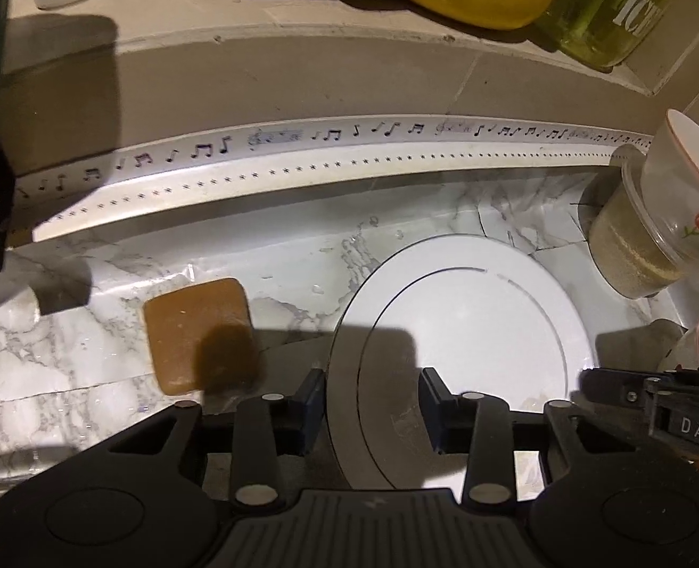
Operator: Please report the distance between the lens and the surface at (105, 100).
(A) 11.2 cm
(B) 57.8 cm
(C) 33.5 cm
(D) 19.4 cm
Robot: A
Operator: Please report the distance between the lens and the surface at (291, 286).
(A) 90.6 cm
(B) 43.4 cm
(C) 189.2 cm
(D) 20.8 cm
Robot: D
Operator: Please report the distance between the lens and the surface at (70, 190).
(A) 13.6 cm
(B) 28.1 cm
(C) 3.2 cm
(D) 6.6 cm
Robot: A
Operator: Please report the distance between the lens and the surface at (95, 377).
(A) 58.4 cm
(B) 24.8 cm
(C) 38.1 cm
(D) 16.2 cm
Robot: D
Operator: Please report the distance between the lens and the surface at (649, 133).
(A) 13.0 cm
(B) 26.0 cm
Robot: B
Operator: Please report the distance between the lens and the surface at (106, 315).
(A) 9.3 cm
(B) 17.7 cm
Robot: B
